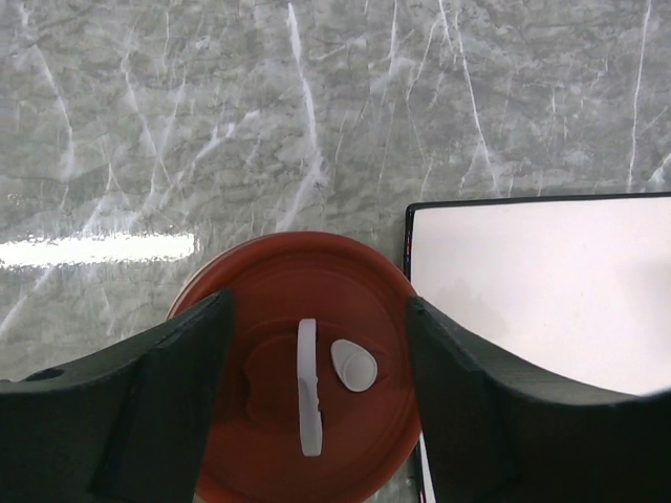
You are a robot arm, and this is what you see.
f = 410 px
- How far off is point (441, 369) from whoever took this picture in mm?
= 98
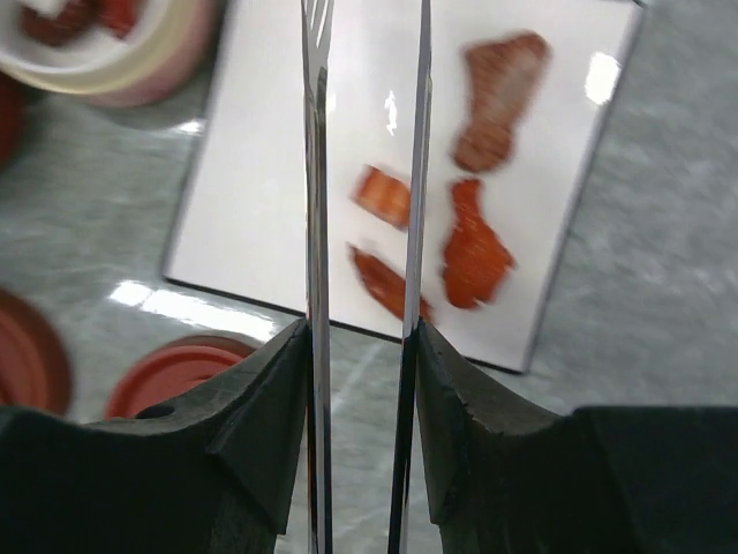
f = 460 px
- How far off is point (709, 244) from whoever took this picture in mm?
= 282
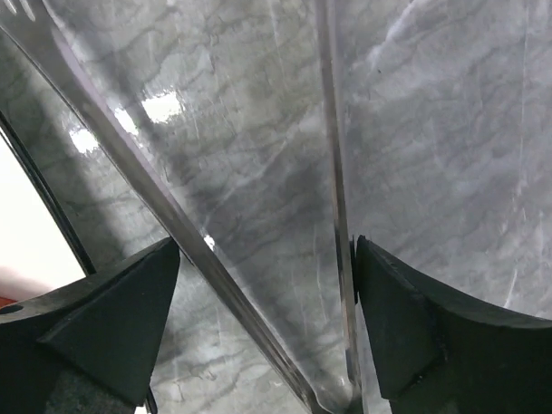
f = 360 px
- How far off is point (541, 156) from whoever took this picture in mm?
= 148
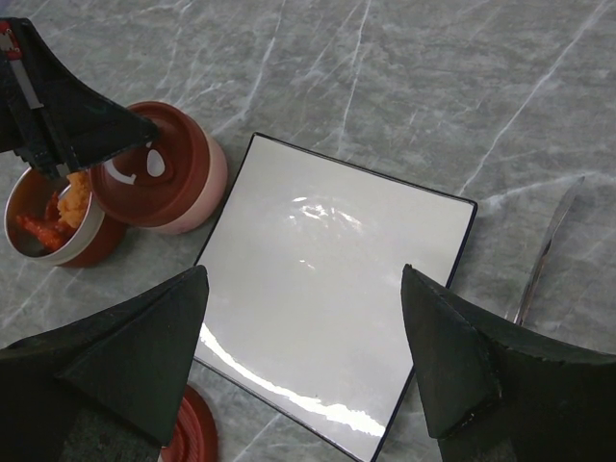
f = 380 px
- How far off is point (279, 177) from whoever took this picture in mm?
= 353
